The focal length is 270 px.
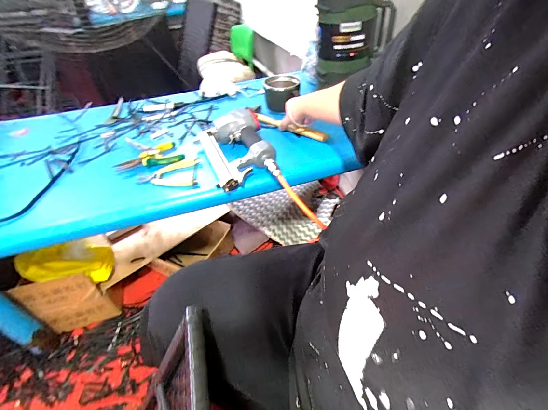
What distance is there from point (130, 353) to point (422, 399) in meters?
0.896

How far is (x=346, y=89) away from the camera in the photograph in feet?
1.486

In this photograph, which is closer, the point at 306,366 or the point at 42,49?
the point at 306,366

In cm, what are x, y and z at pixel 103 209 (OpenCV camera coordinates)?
(-33.7, 0.9, 53.8)

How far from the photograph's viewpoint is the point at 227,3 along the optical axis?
6.215ft

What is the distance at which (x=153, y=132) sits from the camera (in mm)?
775

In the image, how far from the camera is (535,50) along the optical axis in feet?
0.440

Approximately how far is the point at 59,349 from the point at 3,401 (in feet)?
0.504

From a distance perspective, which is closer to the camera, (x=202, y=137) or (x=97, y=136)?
(x=202, y=137)

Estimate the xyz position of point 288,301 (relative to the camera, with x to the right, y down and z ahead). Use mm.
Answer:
(20, 133, 375)

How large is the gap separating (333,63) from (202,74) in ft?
4.408

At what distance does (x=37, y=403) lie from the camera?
2.395 ft

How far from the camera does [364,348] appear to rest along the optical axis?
18.6cm

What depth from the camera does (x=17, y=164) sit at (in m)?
0.696

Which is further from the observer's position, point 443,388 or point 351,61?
point 351,61

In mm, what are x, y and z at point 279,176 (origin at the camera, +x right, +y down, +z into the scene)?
(10, -56, 536)

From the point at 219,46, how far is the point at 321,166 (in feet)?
6.307

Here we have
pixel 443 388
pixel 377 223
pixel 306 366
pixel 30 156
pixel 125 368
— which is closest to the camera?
pixel 443 388

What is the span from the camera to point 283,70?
156.1cm

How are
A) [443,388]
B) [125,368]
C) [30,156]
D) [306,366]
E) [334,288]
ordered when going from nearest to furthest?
1. [443,388]
2. [334,288]
3. [306,366]
4. [30,156]
5. [125,368]

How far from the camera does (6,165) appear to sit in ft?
2.266

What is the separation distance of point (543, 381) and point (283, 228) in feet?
3.012

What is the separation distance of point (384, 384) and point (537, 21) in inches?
8.48
